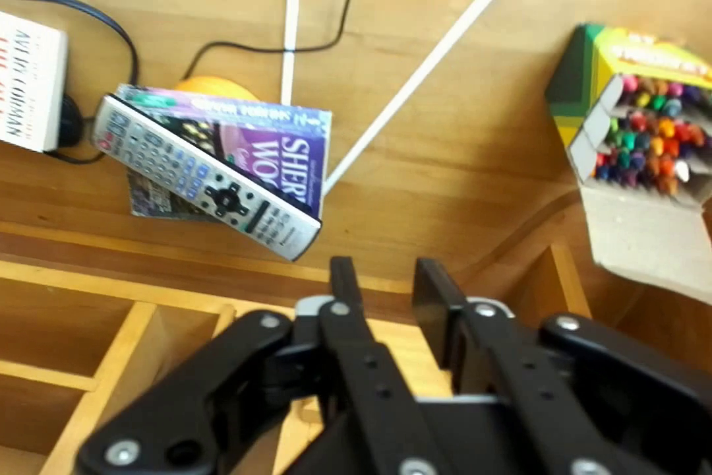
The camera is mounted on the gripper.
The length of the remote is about 7.6 inches.
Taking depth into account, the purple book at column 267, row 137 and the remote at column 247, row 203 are 2.2 inches apart.
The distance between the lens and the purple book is 14.6 inches.
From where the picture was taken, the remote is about 15.3 inches away.
